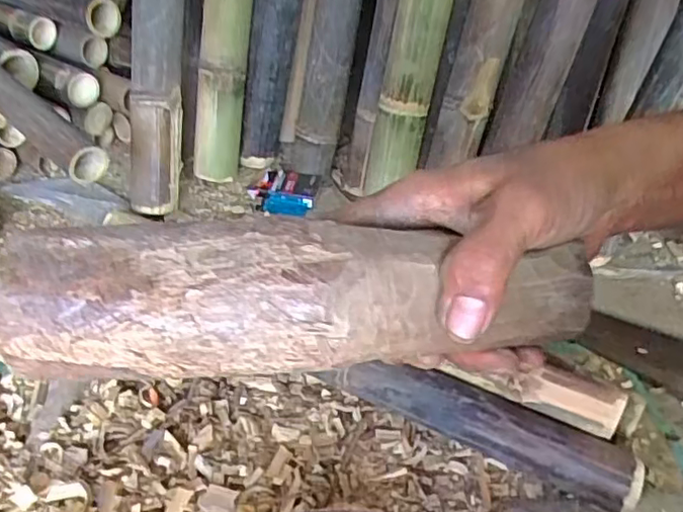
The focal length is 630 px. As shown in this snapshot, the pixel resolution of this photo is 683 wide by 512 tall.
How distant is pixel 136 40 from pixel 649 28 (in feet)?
2.551

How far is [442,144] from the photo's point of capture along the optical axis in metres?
0.836

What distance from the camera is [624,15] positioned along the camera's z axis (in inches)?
36.33

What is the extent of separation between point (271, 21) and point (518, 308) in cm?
75.6

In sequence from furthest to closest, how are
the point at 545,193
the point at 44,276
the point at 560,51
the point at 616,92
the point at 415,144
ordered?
the point at 616,92 > the point at 415,144 > the point at 560,51 > the point at 545,193 > the point at 44,276

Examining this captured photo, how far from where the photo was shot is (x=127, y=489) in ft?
1.842

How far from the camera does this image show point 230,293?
0.798 ft

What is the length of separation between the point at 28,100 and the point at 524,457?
69.1 centimetres

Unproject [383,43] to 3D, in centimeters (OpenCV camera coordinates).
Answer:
(6.0, -30.1, 89.0)

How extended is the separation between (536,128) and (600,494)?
446 mm

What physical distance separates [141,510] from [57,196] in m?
0.520

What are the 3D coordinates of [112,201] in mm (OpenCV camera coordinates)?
(-332, -79, 889)

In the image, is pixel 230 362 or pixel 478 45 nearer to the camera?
pixel 230 362

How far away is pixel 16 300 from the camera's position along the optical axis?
0.744 ft

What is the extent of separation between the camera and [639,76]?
1055 millimetres

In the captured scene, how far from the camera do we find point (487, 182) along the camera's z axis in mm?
284

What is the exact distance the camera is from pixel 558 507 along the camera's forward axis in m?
0.598

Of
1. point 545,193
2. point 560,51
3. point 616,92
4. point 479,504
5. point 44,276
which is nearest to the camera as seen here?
point 44,276

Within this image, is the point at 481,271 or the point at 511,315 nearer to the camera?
the point at 481,271

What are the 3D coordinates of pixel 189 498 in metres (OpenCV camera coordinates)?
(-0.138, 0.220, 0.561)

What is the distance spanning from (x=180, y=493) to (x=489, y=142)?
1.832 feet

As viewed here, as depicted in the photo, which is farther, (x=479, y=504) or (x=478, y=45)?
(x=478, y=45)

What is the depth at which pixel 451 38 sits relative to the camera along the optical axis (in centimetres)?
80.8
